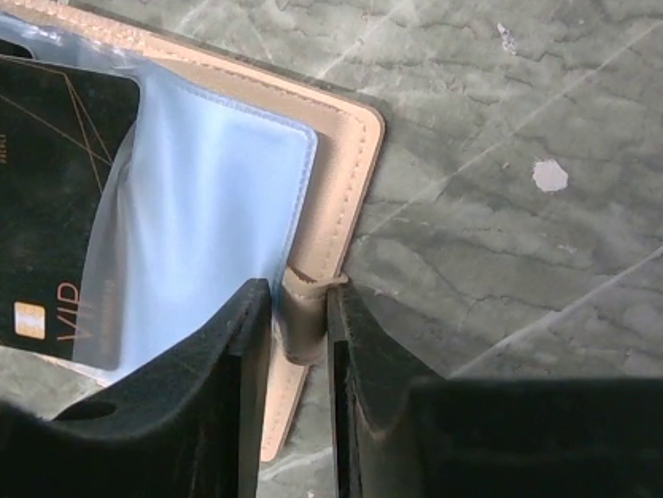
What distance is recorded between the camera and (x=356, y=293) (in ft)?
0.508

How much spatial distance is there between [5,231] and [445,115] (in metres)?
0.116

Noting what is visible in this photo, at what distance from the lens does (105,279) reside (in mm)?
166

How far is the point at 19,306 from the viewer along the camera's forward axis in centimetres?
17.2

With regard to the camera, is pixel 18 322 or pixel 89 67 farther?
pixel 18 322

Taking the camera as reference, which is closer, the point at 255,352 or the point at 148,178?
the point at 255,352

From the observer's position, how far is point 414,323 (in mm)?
154

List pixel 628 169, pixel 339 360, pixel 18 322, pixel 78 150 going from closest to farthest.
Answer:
pixel 339 360
pixel 628 169
pixel 78 150
pixel 18 322

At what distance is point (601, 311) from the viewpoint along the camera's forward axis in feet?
0.463

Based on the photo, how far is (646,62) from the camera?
11.9 cm

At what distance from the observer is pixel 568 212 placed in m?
0.134

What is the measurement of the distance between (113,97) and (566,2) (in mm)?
100

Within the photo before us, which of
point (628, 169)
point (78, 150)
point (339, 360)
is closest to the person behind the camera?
point (339, 360)

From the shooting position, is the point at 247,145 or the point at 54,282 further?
the point at 54,282

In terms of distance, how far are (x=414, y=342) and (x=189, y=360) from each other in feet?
0.241

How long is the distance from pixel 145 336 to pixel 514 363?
9.7 centimetres

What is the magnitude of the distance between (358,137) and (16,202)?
0.090m

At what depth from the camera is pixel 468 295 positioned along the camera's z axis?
148 mm

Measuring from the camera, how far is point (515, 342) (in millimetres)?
149

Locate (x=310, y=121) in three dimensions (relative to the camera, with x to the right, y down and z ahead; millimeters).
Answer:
(-5, -28, 138)

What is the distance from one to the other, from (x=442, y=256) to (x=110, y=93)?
3.39 inches

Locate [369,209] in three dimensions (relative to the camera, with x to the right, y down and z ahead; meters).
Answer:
(0.009, -0.009, 0.145)

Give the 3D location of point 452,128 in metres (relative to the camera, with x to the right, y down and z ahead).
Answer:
(0.026, -0.026, 0.133)
